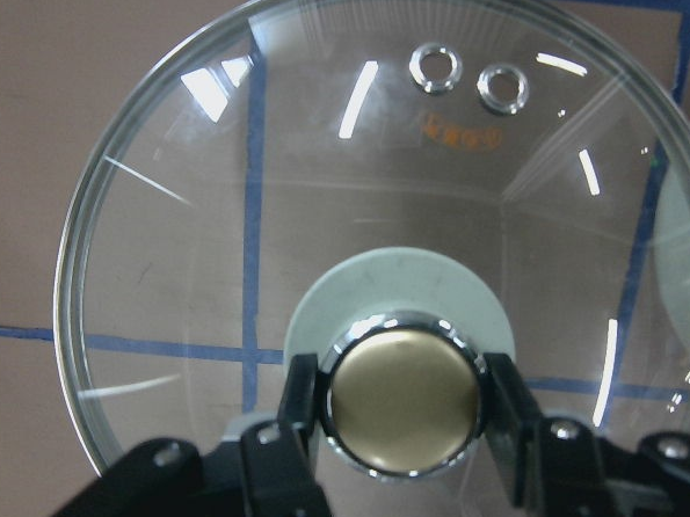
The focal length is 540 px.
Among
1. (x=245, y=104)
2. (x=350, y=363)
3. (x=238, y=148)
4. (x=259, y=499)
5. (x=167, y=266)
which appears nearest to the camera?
(x=259, y=499)

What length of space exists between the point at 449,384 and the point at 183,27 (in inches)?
10.57

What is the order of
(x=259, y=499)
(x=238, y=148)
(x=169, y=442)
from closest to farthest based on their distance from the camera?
(x=259, y=499), (x=169, y=442), (x=238, y=148)

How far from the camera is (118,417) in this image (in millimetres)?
363

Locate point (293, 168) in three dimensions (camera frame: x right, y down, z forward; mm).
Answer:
(-31, -54, 327)

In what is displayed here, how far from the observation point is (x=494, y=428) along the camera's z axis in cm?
14.2

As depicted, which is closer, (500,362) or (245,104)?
(500,362)

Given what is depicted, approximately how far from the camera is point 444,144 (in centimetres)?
30.8

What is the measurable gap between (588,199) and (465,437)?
226 mm

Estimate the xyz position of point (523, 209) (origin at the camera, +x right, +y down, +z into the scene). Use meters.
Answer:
(0.108, -0.030, 0.324)

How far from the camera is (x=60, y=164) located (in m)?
0.337

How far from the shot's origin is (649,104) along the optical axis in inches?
7.52

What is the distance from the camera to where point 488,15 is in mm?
206

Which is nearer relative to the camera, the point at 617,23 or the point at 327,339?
the point at 327,339

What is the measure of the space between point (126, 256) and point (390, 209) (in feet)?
0.550

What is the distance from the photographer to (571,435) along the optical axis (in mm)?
106

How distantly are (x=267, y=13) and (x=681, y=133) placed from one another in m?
0.155

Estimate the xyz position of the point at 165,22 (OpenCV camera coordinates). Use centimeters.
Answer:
(-10.3, -13.5, 31.2)

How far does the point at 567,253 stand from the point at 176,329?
0.254 m

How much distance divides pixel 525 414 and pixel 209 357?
11.02 inches

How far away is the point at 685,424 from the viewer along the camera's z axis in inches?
8.31

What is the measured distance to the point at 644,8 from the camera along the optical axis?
0.295 metres

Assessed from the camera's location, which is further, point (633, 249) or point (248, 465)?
point (633, 249)
